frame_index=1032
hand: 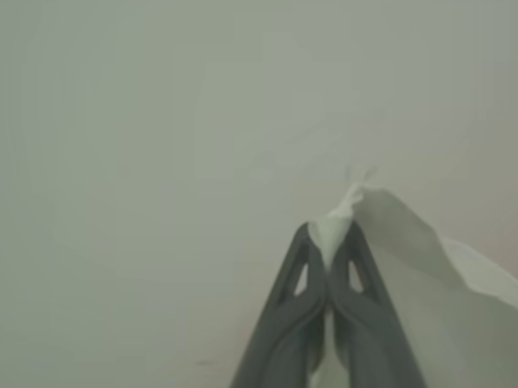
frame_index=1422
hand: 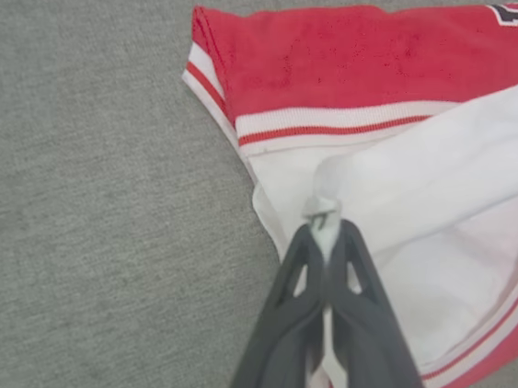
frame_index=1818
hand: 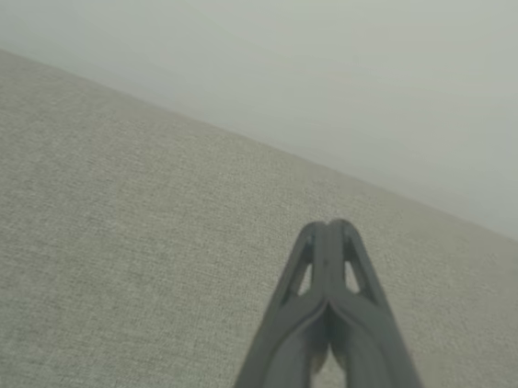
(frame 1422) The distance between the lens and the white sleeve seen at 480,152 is 15.2 centimeters.
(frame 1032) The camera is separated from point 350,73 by 26.3 centimeters.
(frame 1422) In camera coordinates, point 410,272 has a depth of 18.0 centimeters.
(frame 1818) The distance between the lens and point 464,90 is 56.3 centimeters.
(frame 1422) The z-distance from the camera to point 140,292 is 18.6 centimeters.
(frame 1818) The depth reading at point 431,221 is 42.0 centimeters.
